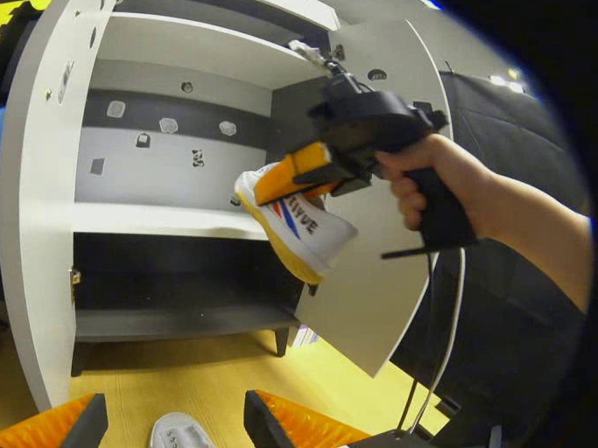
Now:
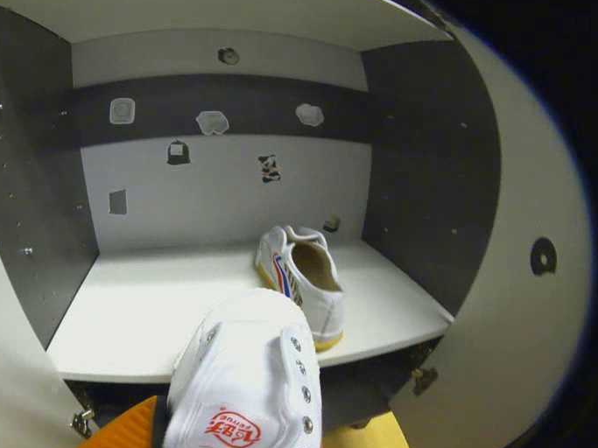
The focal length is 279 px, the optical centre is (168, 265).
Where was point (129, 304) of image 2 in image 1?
[108, 212]
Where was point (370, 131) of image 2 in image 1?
[267, 142]
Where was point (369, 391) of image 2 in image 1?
[274, 310]
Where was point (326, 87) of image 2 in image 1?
[243, 112]
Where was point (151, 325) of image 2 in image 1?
[127, 216]
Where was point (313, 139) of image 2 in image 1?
[229, 143]
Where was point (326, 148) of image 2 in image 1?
[236, 149]
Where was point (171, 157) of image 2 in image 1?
[138, 143]
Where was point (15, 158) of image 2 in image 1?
hidden
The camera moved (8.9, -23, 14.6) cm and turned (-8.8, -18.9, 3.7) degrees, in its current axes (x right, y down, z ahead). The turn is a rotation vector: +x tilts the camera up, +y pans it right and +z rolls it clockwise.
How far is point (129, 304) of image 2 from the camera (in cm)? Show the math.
In image 1: (108, 212)
Lens distortion: too large to triangulate
Depth: about 32.4 cm
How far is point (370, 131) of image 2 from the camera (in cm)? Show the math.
In image 1: (267, 142)
Lens distortion: too large to triangulate
Depth: about 31.7 cm
